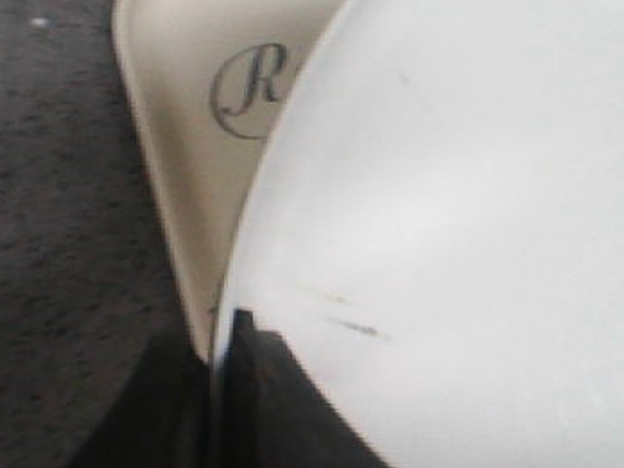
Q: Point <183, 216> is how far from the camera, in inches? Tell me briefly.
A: The z-distance from the camera to point <183, 216> is 10.4 inches.
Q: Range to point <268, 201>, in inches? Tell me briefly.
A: From the viewpoint of this photo, point <268, 201> is 5.4 inches away.
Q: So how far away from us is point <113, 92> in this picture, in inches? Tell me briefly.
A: From the viewpoint of this photo, point <113, 92> is 10.6 inches away.
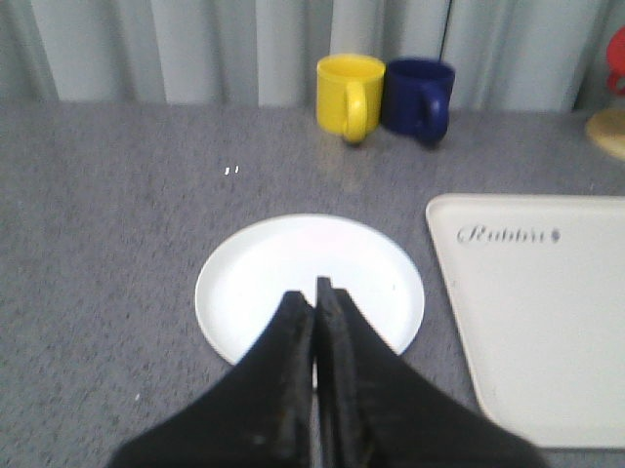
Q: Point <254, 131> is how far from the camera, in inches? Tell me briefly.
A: The z-distance from the camera to point <254, 131> is 25.3 inches.
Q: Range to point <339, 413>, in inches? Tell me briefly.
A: From the viewpoint of this photo, point <339, 413> is 3.3 inches away.
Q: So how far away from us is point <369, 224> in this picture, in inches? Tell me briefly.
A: From the viewpoint of this photo, point <369, 224> is 19.2 inches away.
